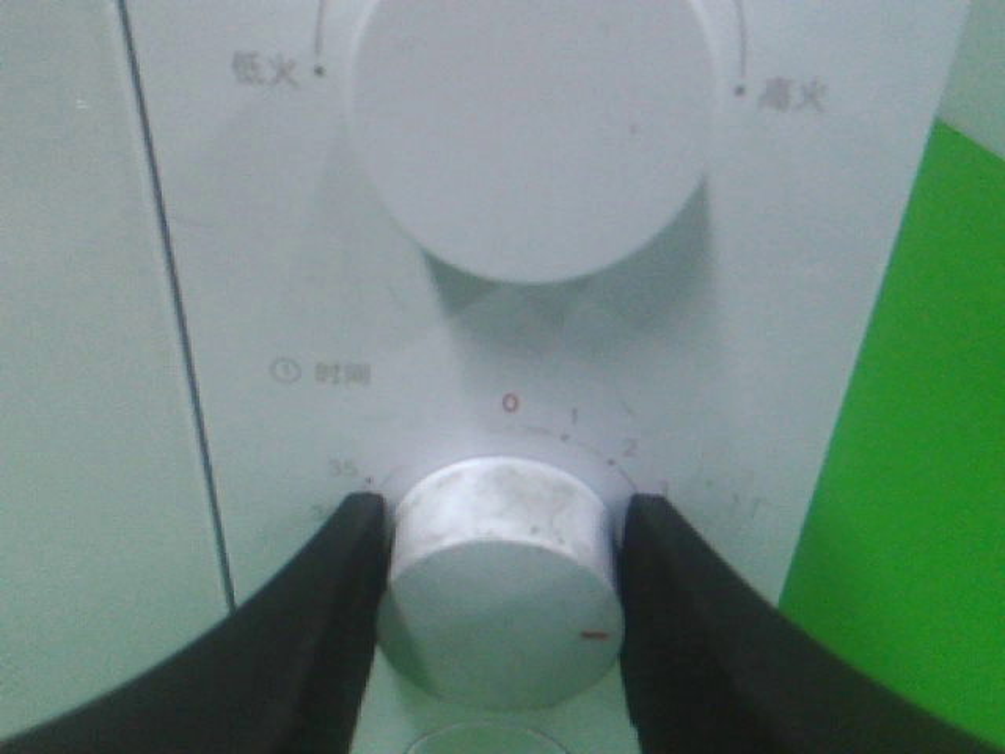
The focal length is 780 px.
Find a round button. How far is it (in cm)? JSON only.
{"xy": [531, 132], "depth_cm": 7.7}
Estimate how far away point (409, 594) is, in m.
0.108
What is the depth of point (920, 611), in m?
0.249
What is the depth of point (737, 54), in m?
0.088
